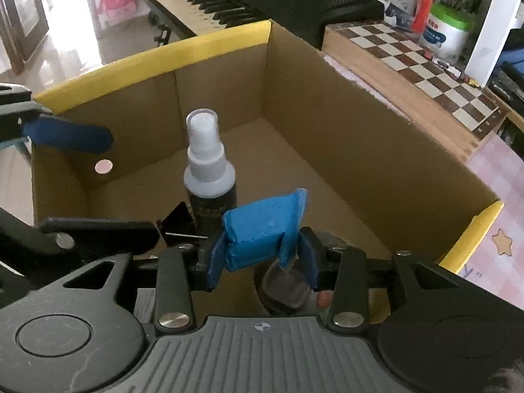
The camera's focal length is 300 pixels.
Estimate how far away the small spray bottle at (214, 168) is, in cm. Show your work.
Physical size ≈ 3.1 cm
Edges: (183, 177), (231, 164)
Apparent size = √((231 - 183)² + (177 - 164)²) = 50 px
Depth = focal length × physical size / apparent size = 300 × 3.1 / 50 = 18.6 cm
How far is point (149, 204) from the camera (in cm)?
25.6
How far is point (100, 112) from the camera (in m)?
0.210
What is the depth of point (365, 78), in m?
0.390
